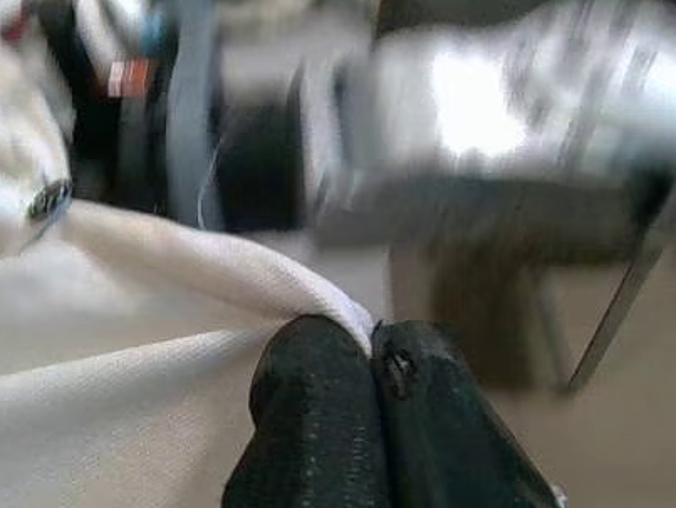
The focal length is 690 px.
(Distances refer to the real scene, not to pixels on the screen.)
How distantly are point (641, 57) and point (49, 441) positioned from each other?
0.514ft

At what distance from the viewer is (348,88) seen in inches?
7.29

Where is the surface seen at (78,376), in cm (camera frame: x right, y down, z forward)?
(-4.1, 1.9, 10.4)

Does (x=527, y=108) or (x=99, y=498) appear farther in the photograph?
(x=527, y=108)

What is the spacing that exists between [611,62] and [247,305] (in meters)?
0.12

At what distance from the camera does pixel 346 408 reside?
0.236ft

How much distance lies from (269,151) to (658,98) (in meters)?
0.10

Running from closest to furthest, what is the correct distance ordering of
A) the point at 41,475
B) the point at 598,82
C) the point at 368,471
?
the point at 368,471
the point at 41,475
the point at 598,82

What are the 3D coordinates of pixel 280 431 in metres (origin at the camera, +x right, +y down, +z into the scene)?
(-0.006, 0.018, 0.069)

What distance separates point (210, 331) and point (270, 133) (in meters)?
0.09

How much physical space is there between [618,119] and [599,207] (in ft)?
0.09

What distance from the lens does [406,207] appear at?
184 millimetres

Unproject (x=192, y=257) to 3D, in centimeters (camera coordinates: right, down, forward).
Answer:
(-2.2, 0.1, 10.2)

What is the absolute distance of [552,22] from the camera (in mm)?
181

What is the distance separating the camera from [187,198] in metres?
0.18

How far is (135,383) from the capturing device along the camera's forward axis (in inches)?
4.08

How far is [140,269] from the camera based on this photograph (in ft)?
0.36

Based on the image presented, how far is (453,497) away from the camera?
6.1cm

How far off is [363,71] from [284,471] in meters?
0.14

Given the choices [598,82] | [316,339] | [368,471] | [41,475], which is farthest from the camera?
[598,82]

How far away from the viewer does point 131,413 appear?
0.10m

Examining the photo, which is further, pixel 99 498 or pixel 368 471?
pixel 99 498

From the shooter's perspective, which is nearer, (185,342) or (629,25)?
(185,342)
